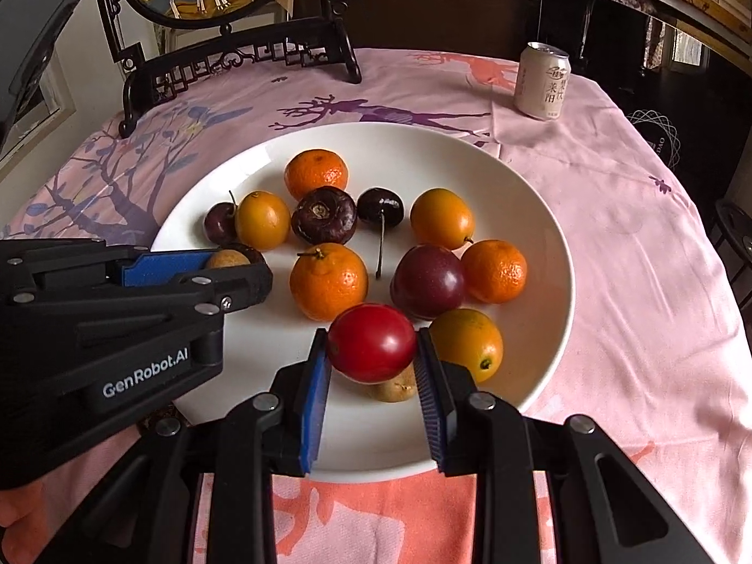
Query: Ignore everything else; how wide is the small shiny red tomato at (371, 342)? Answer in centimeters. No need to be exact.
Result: 3 cm
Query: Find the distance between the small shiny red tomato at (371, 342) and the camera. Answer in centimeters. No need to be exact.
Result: 10 cm
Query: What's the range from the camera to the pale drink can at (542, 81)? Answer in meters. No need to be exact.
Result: 0.32 m
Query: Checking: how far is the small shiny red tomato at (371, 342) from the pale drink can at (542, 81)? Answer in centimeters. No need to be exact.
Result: 37 cm
